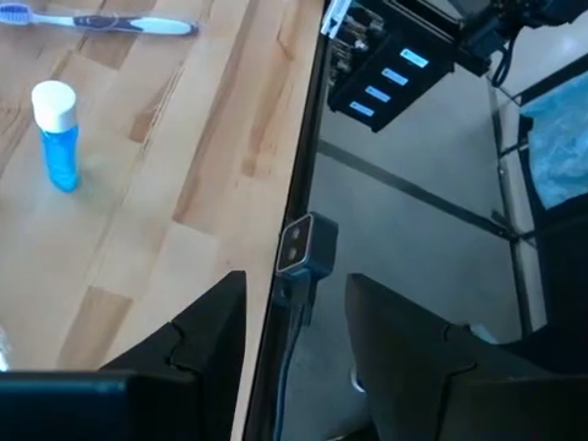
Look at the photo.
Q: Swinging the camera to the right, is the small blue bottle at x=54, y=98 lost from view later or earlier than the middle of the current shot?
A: earlier
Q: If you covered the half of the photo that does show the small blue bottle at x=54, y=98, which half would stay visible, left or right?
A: right
